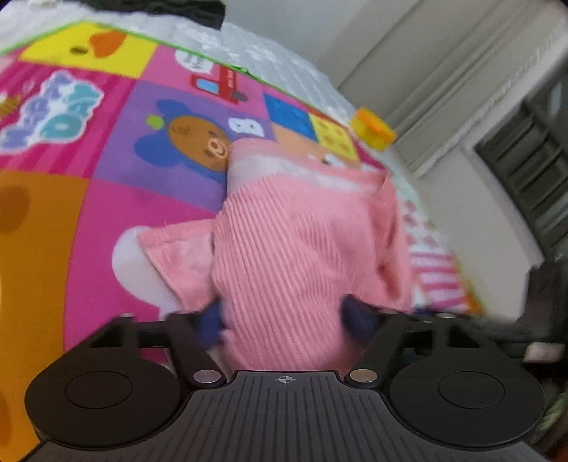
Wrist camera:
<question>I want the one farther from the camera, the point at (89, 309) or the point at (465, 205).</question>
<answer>the point at (465, 205)</answer>
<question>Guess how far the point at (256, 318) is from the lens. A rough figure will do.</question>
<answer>127 mm</answer>
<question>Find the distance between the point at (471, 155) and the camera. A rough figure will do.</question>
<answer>1185 mm</answer>
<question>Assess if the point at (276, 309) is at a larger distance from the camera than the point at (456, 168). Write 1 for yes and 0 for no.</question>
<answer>0</answer>
